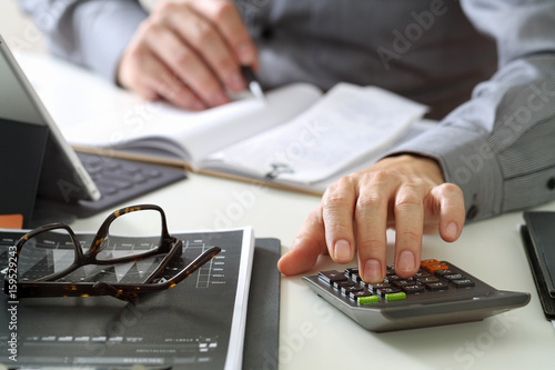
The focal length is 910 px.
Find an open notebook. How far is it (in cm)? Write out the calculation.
Pixel: (241, 128)
Endpoints: (54, 115), (414, 135)
Span in the image = sqrt((414 - 54)^2 + (135 - 115)^2) = 361 px
Actual span: about 34.8 cm
Distance from the camera = focal length * actual span / span in the image = 910 * 34.8 / 361 = 87.7 cm
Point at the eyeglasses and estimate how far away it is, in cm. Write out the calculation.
Pixel: (102, 258)
Endpoints: (4, 276), (218, 247)
Span in the image = sqrt((218 - 4)^2 + (276 - 247)^2) = 216 px
Actual span: about 15.1 cm
Distance from the camera = focal length * actual span / span in the image = 910 * 15.1 / 216 = 63.6 cm
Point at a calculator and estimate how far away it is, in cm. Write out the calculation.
Pixel: (414, 297)
Endpoints: (303, 279), (527, 299)
Span in the image = sqrt((527 - 303)^2 + (299 - 279)^2) = 225 px
Actual span: about 14.4 cm
Distance from the camera = focal length * actual span / span in the image = 910 * 14.4 / 225 = 58.2 cm
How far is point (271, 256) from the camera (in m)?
0.667
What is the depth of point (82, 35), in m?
1.146
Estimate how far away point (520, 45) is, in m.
0.852
